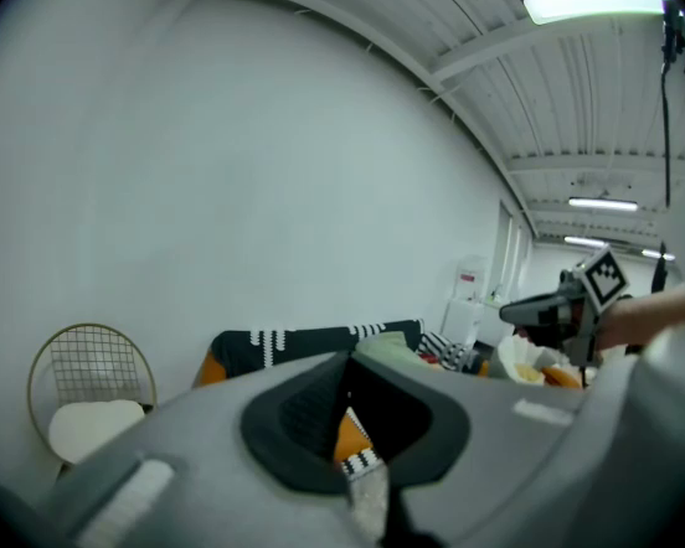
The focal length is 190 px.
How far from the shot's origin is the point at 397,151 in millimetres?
1311

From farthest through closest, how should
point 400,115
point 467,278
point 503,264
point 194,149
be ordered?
1. point 503,264
2. point 467,278
3. point 400,115
4. point 194,149

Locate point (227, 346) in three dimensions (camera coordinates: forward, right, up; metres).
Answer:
(0.937, -0.652, -0.422)

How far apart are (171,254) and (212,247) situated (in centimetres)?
22.0

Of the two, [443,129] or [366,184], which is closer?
[366,184]

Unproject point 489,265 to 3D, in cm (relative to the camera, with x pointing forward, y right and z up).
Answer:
(270.0, 249.3, 11.1)

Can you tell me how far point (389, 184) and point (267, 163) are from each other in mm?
905

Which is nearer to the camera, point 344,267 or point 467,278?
point 344,267

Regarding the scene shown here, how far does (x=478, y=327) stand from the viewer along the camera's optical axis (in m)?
2.02

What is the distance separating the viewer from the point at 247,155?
32.85 inches

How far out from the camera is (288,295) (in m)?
1.15

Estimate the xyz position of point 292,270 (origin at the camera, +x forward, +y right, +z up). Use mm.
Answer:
(1127, -310, 18)

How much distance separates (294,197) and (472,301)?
85.61 inches

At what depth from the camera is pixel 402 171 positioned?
1.38 m

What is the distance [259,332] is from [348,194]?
42.04 inches

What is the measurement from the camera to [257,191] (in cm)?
91.6

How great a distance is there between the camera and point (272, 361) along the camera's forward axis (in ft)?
3.46

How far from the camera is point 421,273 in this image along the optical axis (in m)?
1.75

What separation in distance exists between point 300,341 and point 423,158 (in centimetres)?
185.1

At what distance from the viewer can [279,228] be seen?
1031 millimetres

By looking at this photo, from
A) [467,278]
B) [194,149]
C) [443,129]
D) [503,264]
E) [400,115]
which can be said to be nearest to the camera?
[194,149]

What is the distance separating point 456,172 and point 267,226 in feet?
6.74

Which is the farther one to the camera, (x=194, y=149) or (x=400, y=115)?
(x=400, y=115)
